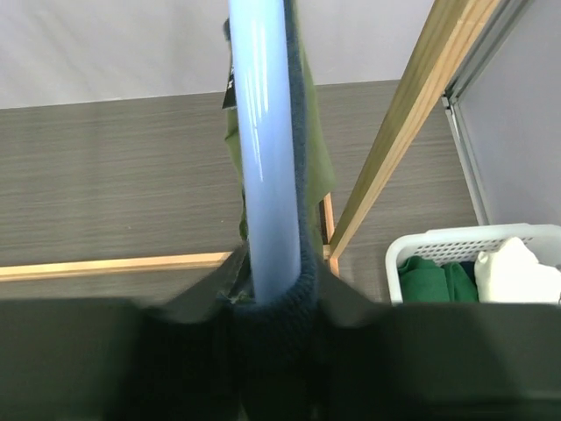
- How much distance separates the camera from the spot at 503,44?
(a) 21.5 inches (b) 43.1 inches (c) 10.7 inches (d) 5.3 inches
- a
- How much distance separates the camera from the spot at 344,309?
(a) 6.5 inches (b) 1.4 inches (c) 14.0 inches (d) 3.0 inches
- d
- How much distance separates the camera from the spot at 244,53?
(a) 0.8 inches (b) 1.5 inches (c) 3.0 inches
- c
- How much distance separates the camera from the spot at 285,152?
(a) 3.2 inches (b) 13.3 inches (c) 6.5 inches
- a
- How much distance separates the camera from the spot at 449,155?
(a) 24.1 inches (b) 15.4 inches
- a
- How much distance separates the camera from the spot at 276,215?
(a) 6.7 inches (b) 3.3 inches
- b
